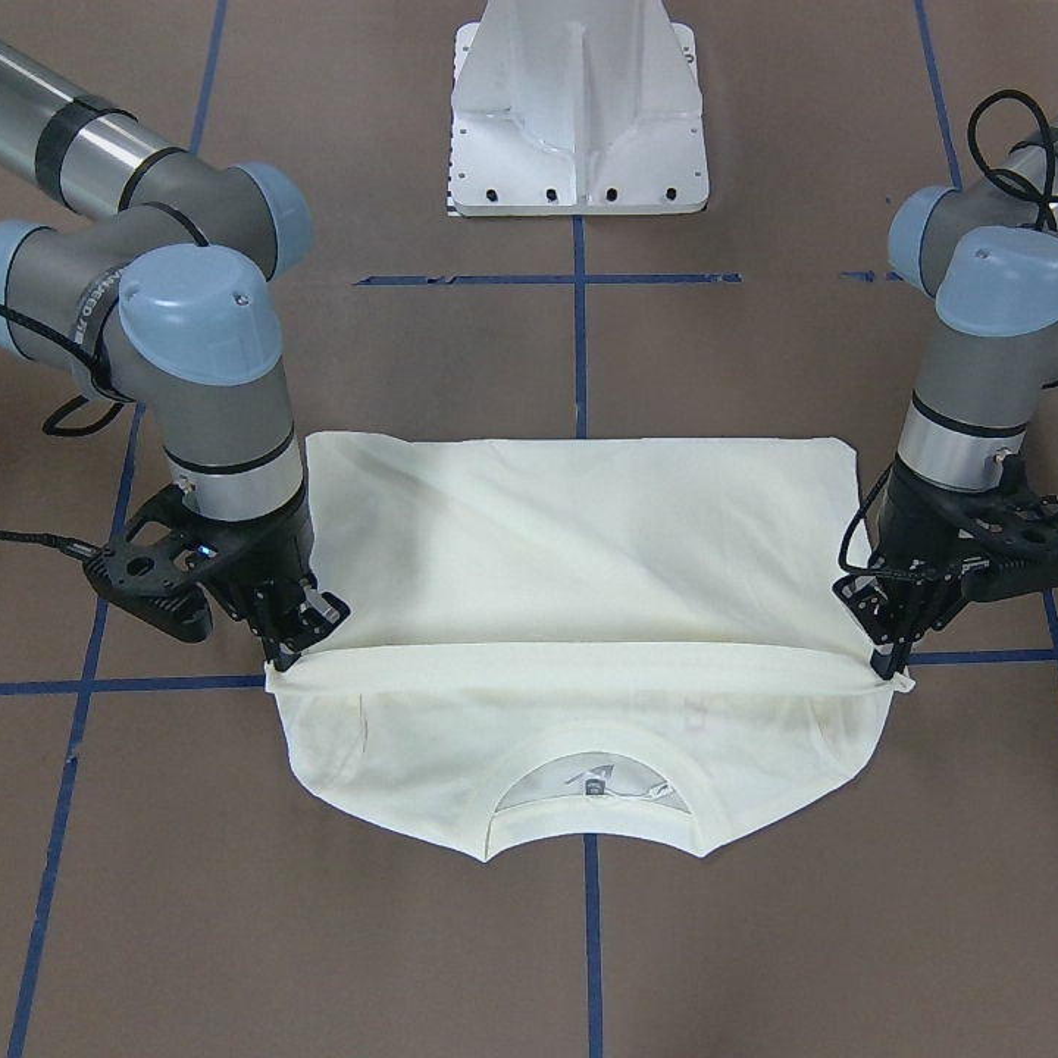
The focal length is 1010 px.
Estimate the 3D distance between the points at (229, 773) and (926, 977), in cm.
54.9
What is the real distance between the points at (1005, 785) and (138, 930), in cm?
66.4
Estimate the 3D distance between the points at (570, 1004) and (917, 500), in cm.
43.3
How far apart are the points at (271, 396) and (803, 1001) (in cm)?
55.3
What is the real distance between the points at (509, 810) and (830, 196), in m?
0.700
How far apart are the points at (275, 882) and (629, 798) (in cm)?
27.1
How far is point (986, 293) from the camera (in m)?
0.579
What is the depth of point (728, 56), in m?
1.131
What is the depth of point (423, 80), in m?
1.102
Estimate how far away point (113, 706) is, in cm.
80.4
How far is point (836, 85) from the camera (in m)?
1.127
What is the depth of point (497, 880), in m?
0.763
